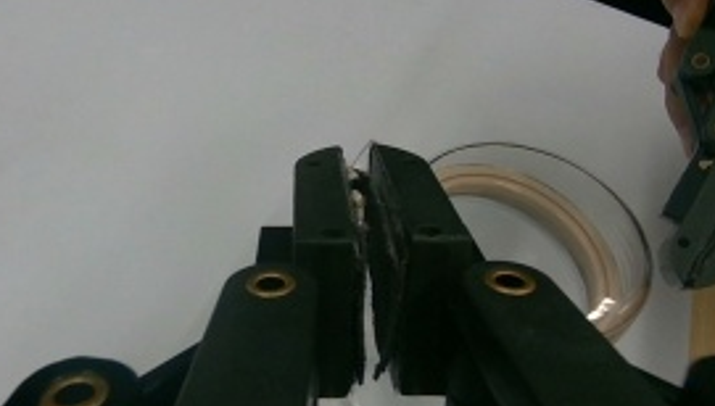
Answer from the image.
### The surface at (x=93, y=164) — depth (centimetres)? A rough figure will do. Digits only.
29

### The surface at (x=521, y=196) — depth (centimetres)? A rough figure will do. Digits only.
21

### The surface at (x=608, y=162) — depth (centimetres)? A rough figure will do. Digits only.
37

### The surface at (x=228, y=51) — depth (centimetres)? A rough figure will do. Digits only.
36

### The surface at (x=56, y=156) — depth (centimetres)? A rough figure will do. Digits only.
28

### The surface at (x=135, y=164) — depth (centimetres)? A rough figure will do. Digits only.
29

